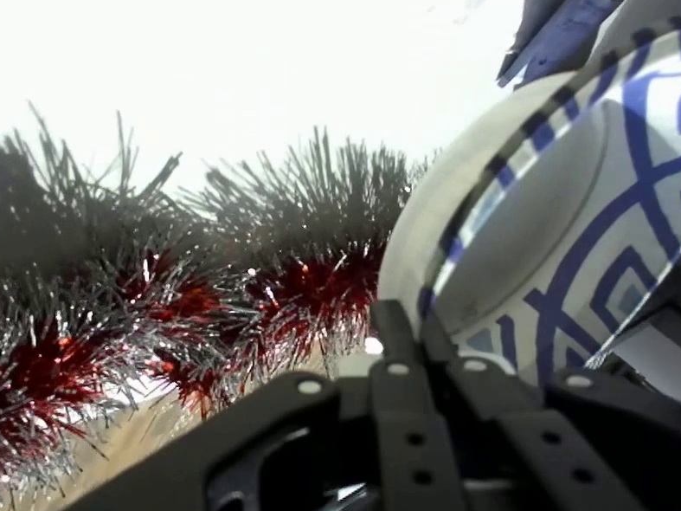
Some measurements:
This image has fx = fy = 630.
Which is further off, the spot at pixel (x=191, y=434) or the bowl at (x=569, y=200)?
Looks like the bowl at (x=569, y=200).

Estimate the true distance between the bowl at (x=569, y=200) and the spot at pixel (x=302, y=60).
It's about 12.5 cm.

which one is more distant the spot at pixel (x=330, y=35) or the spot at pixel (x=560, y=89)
The spot at pixel (x=330, y=35), I'd say.

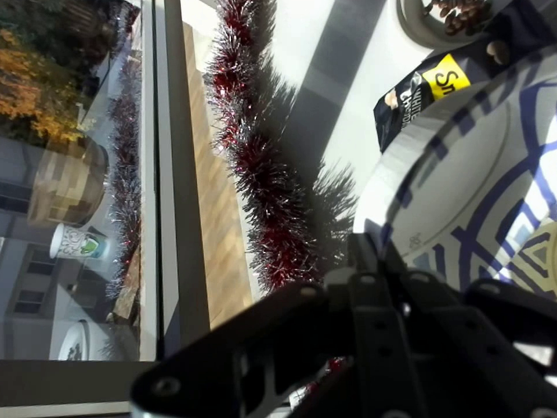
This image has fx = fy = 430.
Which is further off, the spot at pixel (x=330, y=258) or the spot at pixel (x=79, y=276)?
Looks like the spot at pixel (x=79, y=276).

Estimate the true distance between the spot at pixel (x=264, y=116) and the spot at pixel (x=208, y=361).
It's about 60.0 cm.

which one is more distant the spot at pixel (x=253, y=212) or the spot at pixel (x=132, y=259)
The spot at pixel (x=132, y=259), I'd say.

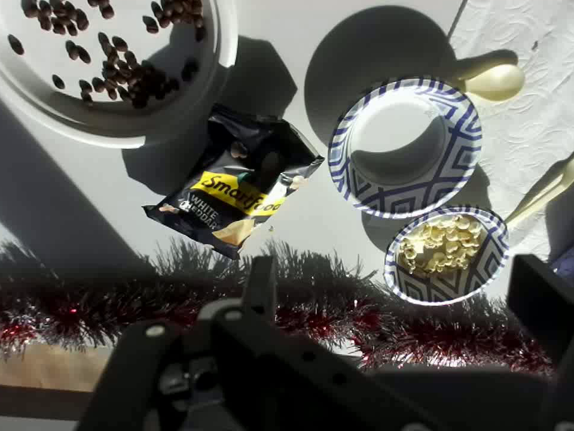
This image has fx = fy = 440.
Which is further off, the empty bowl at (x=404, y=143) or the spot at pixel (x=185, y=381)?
Looks like the empty bowl at (x=404, y=143).

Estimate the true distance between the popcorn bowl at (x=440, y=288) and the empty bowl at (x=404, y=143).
It's about 19.5 cm.

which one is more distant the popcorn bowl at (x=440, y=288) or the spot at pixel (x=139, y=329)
The popcorn bowl at (x=440, y=288), I'd say.

